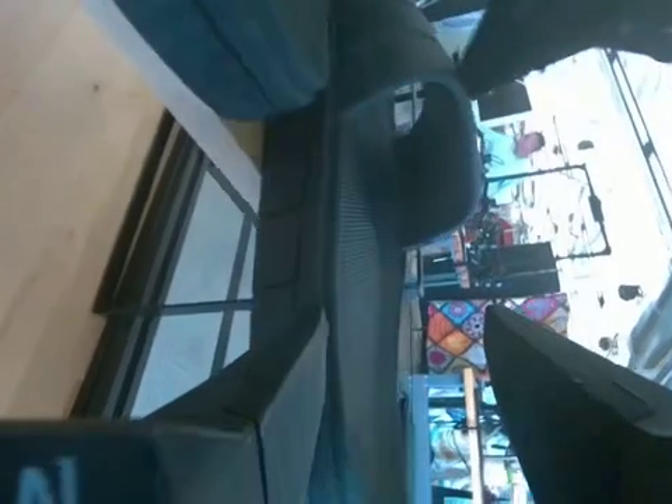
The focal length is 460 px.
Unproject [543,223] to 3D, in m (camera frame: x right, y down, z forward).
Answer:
(1.659, -0.229, 3.571)

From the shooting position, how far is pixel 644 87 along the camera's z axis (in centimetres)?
359.1

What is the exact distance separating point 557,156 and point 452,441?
2.456 m

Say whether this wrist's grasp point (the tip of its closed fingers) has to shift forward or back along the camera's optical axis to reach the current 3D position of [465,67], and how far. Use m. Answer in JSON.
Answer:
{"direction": "forward", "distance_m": 0.078}

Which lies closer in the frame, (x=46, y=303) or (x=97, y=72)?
(x=46, y=303)

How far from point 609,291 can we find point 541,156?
47.62 inches

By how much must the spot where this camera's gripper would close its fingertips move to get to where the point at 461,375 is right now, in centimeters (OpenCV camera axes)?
(75.1, 73.7, 264.9)

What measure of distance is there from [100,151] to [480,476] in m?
2.666

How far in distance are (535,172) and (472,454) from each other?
7.552 feet

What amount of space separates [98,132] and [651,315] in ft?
13.155

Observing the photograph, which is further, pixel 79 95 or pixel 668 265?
pixel 668 265

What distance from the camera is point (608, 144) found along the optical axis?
3.627 metres

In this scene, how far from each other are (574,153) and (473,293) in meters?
1.468

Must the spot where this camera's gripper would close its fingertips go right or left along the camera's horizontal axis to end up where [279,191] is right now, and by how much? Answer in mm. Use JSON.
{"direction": "left", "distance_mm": 33}

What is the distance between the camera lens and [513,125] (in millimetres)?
3832

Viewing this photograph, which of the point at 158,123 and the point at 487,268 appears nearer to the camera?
the point at 158,123

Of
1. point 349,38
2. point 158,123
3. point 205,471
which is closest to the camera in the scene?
point 205,471

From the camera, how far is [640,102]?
11.736ft

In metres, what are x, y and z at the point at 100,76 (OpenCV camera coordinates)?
(-0.139, -0.104, 0.273)

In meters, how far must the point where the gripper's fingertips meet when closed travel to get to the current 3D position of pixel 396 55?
0.098

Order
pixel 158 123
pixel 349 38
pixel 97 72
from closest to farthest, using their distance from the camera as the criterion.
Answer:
pixel 349 38
pixel 97 72
pixel 158 123

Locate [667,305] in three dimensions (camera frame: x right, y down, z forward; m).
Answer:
(2.489, 0.405, 3.312)

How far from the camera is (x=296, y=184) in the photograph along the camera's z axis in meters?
0.146

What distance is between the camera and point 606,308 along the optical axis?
346.0cm

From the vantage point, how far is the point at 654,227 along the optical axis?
3393 millimetres

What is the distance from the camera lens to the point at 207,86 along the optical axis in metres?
0.106

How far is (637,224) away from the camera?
344.4 cm
